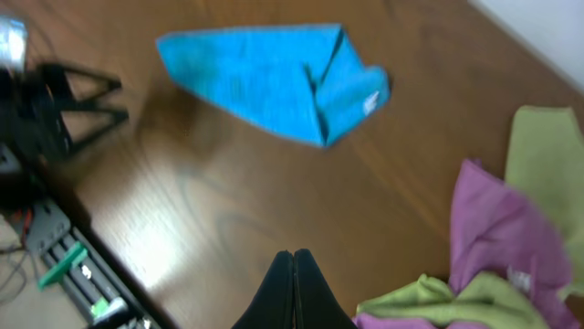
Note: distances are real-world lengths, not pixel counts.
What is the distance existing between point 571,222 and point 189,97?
61.2 cm

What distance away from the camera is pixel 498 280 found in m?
0.380

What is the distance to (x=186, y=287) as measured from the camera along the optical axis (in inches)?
17.71

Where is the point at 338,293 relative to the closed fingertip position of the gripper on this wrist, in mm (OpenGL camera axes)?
(74, -162, -350)

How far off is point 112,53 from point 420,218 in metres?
0.582

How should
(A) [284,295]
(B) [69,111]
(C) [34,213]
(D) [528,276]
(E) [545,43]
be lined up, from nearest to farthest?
(A) [284,295] < (B) [69,111] < (D) [528,276] < (C) [34,213] < (E) [545,43]

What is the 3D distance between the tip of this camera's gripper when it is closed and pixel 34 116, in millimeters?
325

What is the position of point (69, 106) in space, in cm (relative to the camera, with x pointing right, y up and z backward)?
(-21.4, 5.5, -28.6)

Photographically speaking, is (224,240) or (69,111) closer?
(69,111)

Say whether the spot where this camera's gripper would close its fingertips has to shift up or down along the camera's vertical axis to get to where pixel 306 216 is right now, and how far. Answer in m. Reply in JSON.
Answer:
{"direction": "down", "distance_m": 0.048}

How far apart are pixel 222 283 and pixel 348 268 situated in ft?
0.634

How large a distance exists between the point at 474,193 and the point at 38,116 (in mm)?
538

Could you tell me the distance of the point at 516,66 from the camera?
49.4 cm

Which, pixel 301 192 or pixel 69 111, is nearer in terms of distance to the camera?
pixel 69 111

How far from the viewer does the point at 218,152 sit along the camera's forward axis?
18.92 inches

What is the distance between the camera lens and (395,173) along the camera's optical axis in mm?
471

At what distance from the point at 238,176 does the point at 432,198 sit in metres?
0.308

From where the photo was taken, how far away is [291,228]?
461mm

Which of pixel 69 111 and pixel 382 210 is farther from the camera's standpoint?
pixel 382 210

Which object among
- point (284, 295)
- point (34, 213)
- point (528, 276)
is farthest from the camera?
point (34, 213)

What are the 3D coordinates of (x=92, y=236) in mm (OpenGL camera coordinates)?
(-310, -115, -463)

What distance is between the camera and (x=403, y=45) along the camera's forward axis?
19.79 inches

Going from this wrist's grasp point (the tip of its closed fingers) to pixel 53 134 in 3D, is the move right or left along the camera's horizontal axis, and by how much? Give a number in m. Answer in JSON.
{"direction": "left", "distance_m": 0.228}

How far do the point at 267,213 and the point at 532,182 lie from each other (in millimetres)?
404

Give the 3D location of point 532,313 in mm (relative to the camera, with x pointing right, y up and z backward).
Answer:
(289, -179, -348)

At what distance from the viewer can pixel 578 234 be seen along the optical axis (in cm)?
42.5

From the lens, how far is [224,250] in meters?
0.457
